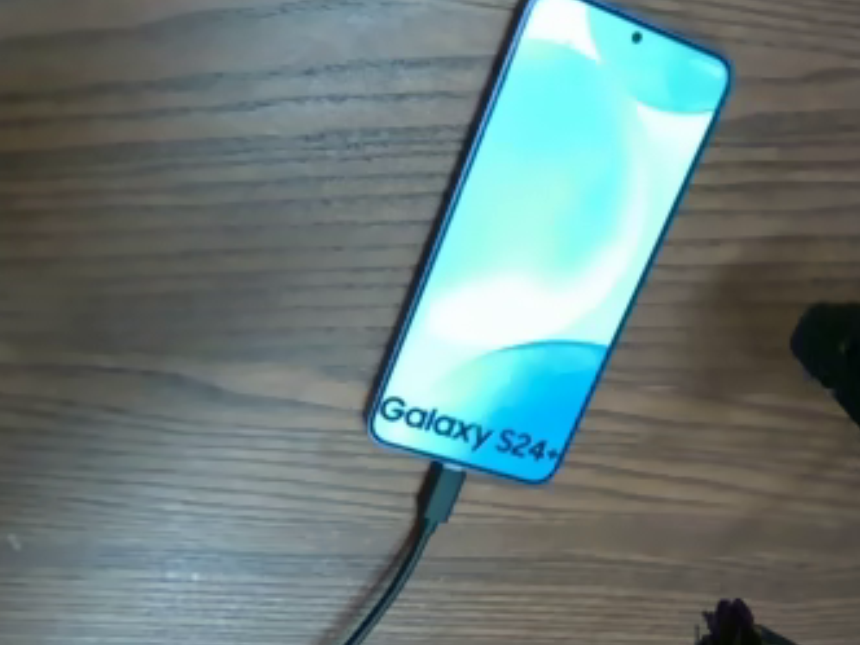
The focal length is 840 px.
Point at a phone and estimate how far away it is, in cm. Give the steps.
Pixel: (607, 97)
Edges: (448, 461), (637, 21)
Span in pixels = √((637 - 448)² + (461 - 21)²) = 479 px
Real span ≈ 16.1 cm
Distance = focal length × real span / span in pixels = 840 × 16.1 / 479 = 28.2 cm
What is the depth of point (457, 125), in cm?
27.8
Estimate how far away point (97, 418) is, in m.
0.291
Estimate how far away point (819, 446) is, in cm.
33.9
